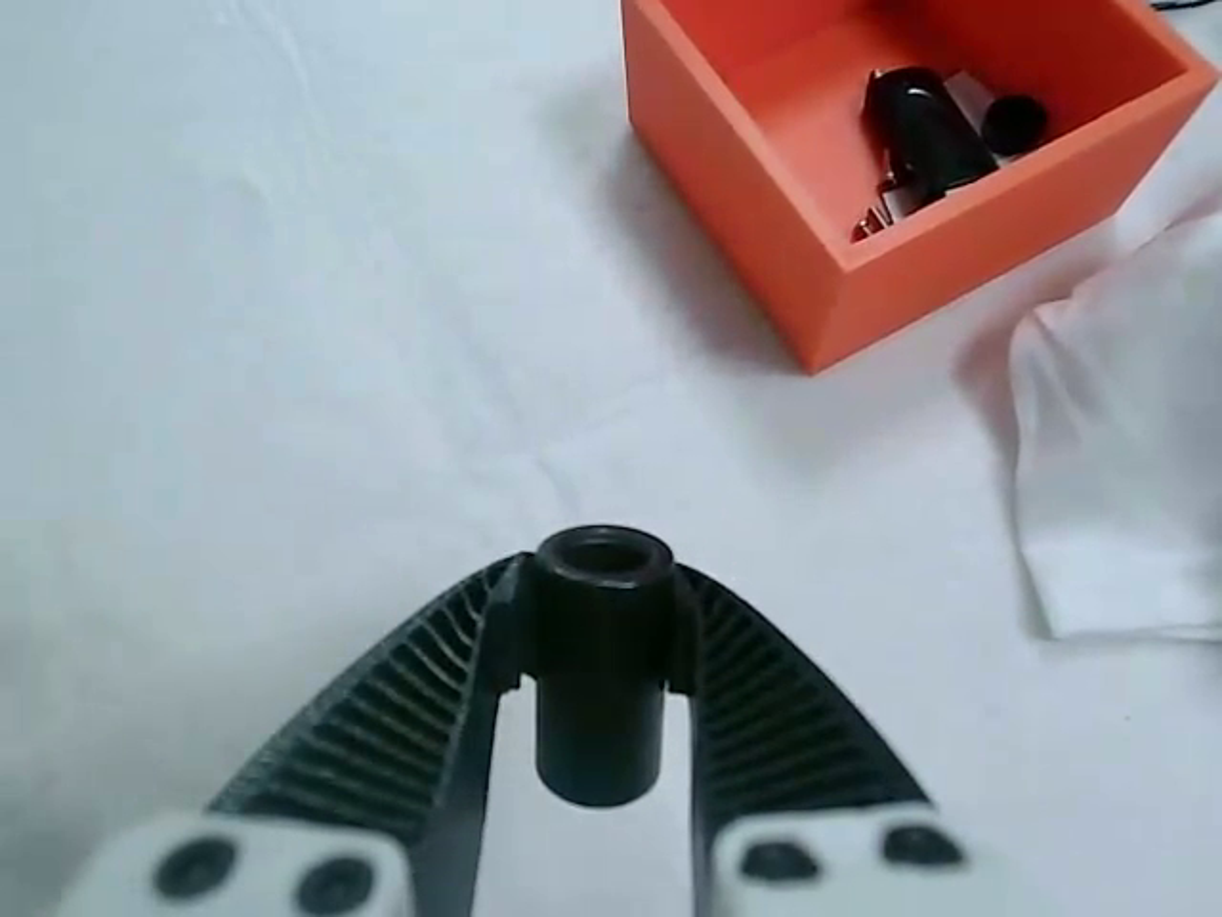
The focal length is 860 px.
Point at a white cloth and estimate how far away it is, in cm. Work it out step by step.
Location: (1114, 363)
Edge pixels: (1116, 266), (1116, 631)
Apparent size = 631 − 266 = 365 px
True size ≈ 8.2 cm
Distance = focal length × true size / apparent size = 860 × 8.2 / 365 = 19.3 cm
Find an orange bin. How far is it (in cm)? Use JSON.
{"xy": [697, 85], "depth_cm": 19.9}
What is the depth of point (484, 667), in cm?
10.9
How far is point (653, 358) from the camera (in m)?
0.23
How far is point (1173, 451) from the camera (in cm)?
19.4
